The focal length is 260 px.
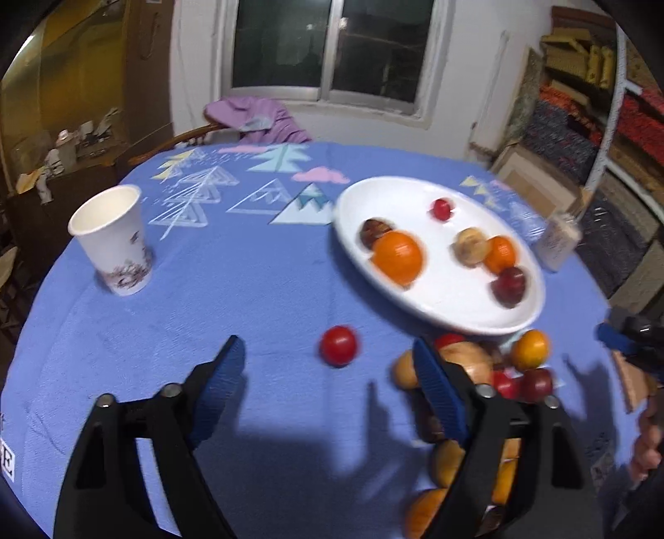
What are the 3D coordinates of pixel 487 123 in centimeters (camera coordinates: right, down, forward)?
(94.7, -88.8, 109.7)

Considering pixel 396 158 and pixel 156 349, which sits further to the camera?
pixel 396 158

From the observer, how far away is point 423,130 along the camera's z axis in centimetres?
119.4

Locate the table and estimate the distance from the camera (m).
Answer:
[248, 290], 0.213 m

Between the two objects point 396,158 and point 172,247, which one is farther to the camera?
point 396,158

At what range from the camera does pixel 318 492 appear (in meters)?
0.11

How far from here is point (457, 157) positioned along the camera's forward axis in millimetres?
1304

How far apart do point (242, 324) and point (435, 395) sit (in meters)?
0.15

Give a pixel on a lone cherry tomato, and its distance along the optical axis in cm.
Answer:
[338,346], 16.2 cm

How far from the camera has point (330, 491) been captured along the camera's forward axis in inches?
4.36

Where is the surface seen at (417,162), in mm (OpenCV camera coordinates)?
(194, -240, 492)

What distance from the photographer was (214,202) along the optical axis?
0.31 m

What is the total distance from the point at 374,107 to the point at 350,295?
137.7 cm

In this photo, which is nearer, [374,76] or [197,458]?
[197,458]

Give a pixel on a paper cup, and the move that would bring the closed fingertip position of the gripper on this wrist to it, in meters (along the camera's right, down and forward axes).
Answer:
(113,240), offset (-0.167, -0.060, 0.016)

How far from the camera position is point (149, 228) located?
0.844 ft

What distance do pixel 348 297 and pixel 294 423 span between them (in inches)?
4.56

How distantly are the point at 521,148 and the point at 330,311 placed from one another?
1580 mm

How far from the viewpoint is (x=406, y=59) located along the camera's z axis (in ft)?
3.25

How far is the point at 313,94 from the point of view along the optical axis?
1134 mm
